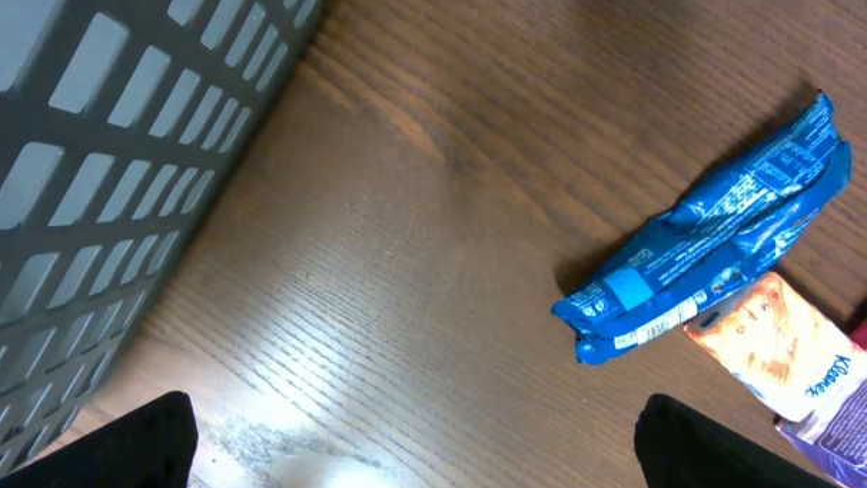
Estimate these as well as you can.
Q1. how far left right up down to get on the grey basket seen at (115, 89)
In inches, please. Return JSON. Use signs: + is right and up.
A1. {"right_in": -3.3, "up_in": 2.2}

Q2. Estimate how much forward motion is left before the fingertips come level with the blue packet. In inches, please. Return JSON.
A2. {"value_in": 6.4}

Q3. Please estimate how far the grey basket lies ahead of the gripper tips along its pointing axis. In inches, please. Return JSON.
A3. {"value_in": 2.7}

Q4. I need to line up with the blue packet. How far sideways (inches)? Return JSON. Use signs: + is right.
A4. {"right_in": 6.7}

